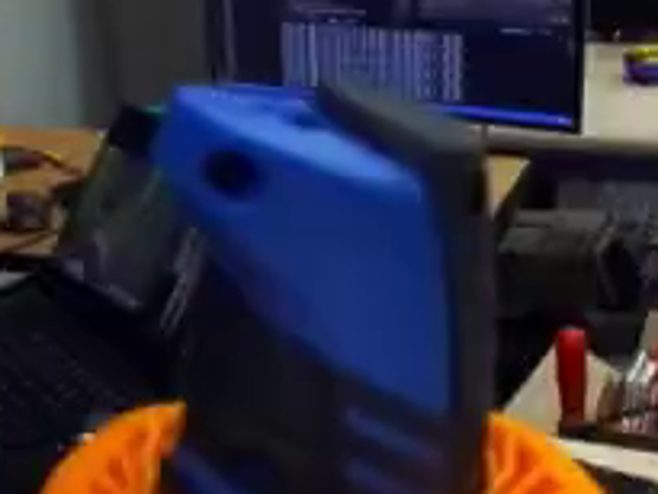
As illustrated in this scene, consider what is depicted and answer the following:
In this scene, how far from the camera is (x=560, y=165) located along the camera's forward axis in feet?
6.88

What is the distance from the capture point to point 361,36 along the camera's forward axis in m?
1.60

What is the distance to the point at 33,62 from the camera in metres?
3.34

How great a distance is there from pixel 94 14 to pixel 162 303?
2.75 metres

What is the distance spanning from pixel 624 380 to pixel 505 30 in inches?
20.33

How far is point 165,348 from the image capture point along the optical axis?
1.00m

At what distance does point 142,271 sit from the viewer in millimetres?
1050

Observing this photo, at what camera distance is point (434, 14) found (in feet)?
4.98

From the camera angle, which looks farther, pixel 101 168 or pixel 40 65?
pixel 40 65

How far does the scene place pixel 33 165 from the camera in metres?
2.01

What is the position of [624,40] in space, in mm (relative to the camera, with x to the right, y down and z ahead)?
(683, -476, 2795)

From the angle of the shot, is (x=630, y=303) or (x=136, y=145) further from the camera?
(x=630, y=303)

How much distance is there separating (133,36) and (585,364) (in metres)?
2.63

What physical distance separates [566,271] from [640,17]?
2.007ft

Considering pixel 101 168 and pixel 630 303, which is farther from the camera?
pixel 630 303

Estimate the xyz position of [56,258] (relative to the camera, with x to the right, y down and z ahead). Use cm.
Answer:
(-26.9, 1.2, 115.6)

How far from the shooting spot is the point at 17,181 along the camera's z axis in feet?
6.41
